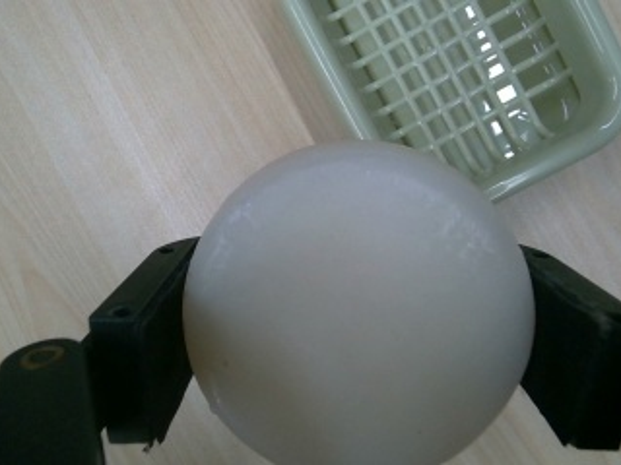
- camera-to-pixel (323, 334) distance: 7.4 centimeters
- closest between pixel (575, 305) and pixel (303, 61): pixel (575, 305)
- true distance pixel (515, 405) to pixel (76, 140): 21.6 centimeters
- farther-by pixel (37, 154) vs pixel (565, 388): 10.9 centimeters
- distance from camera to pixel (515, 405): 17.4 centimeters
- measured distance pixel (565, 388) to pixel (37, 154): 20.6 centimeters
